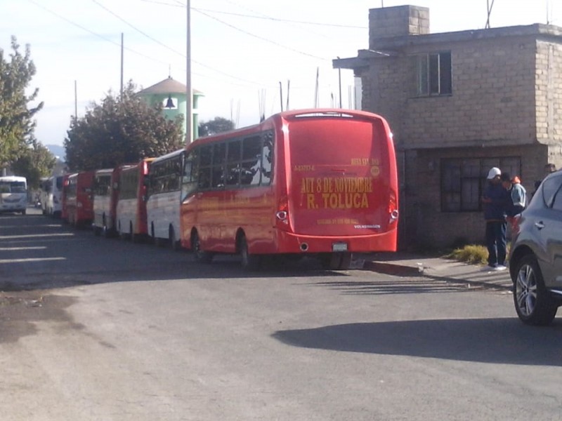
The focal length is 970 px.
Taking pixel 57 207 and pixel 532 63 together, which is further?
pixel 57 207

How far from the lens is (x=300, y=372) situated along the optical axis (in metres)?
8.86

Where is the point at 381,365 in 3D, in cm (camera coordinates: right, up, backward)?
(94, -145, -909)

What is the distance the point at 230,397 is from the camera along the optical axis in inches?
311

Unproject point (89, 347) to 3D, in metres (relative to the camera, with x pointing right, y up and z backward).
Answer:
(-2.06, -1.48, -10.48)

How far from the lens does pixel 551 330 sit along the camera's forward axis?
36.3ft

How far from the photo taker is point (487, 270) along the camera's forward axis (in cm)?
1825

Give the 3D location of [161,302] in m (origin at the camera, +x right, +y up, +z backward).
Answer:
(-1.78, -1.37, -14.53)

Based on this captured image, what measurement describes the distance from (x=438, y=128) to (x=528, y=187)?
2.65m

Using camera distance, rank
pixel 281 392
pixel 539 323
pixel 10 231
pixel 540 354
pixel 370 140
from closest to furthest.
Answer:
pixel 281 392 < pixel 540 354 < pixel 539 323 < pixel 370 140 < pixel 10 231

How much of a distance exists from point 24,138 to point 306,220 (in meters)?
33.9

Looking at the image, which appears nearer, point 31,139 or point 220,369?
point 220,369

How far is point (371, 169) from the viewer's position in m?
18.3

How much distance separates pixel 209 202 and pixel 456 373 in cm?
1363

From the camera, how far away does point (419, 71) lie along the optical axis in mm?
24406

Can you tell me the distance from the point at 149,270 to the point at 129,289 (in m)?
3.93

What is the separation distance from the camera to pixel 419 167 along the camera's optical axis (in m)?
24.7

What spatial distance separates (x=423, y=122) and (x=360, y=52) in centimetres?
247

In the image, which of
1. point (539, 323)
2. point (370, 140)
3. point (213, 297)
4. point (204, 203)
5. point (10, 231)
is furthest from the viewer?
point (10, 231)

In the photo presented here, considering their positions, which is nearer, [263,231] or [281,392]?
[281,392]

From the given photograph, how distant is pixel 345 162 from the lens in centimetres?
1820

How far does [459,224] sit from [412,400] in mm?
17061

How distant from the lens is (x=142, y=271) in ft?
66.2
